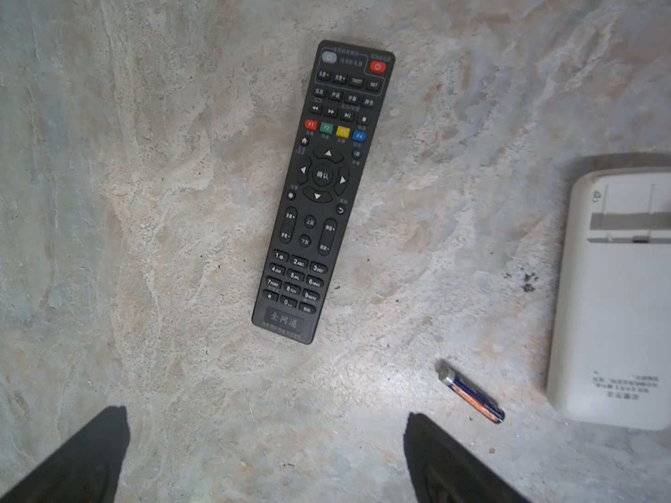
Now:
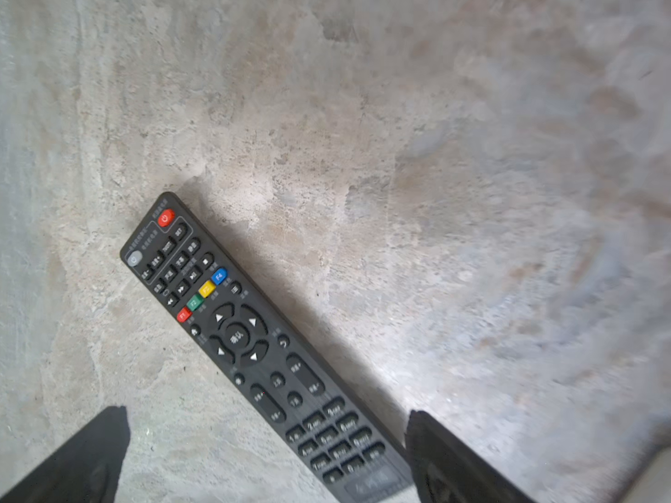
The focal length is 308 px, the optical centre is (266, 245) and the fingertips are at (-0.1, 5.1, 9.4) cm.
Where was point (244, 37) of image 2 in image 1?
[213, 12]
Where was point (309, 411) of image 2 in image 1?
[305, 255]
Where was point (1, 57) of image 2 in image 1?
[61, 81]
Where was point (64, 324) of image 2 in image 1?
[123, 266]
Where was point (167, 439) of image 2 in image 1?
[217, 338]
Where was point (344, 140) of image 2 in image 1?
[290, 52]
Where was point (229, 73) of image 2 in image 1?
[208, 37]
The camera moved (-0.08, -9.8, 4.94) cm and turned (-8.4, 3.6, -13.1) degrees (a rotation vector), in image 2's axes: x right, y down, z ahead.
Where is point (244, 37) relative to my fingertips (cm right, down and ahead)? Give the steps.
In image 1: (213, 12)
Lens distortion: small, but non-square pixels can throw off triangulation
Estimated depth ~ 13.4 cm
Right of the camera ~ -0.9 cm
Down from the camera ~ -8.5 cm
From the fingertips = (right, down, depth) - fingertips = (-0.9, -8.5, 13.4) - (-0.1, 5.1, 9.4) = (-0.8, -13.6, 4.0) cm
Between the fingers? no
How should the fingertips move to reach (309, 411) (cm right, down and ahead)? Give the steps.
In image 1: (305, 255)
Lens distortion: small
Corrected for the turn = (305, 255) rotated by (8.4, -3.6, 13.1) degrees = (288, 217)
Parallax in y = 217 - 411 = -194 px
Pixels from centre = 217 - 245 = -28 px
Depth = (focal length * move down - pixels from centre * move ahead) / parallax = (308 * (-9.8) - (-28) * 4.94) / (-194) = (-3018.4 - (-138.32)) / (-194) = -2880.08 / (-194) = 14.8 cm
Right of the camera ~ 2.1 cm
Down from the camera ~ 7.4 cm
From the fingertips = (right, down, depth) - fingertips = (2.1, 7.4, 14.8) - (-0.1, 5.1, 9.4) = (2.2, 2.3, 5.4) cm
Between the fingers? no
